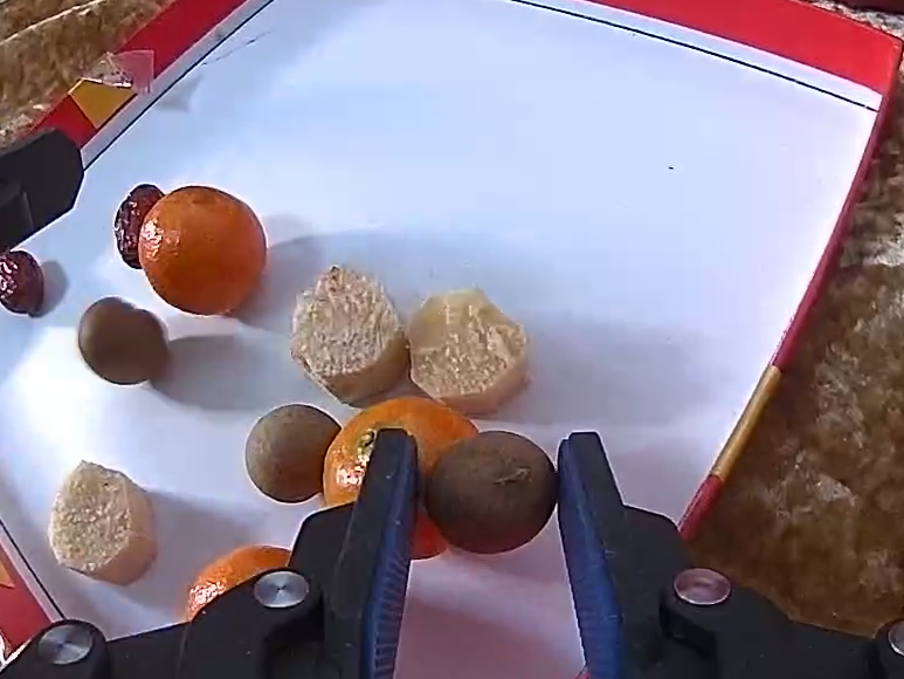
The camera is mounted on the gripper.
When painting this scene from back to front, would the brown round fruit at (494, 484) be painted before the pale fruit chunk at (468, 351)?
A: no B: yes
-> A
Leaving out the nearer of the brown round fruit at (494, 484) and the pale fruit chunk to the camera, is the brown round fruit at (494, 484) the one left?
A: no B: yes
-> A
